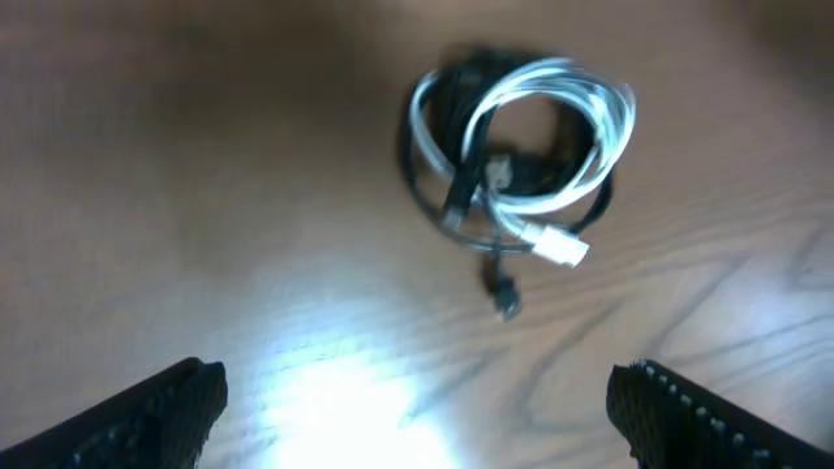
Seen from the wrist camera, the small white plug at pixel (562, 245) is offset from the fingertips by 6.6 cm to the right.
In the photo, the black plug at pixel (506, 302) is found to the right of the gripper.
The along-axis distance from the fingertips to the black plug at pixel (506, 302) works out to 11.3 cm.
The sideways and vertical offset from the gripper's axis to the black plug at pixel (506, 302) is 4.5 cm to the right and 5.7 cm down.
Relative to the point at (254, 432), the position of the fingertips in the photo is higher.
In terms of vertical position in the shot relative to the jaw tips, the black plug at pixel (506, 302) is further up.
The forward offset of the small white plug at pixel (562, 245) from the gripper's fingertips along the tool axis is 10.2 cm.
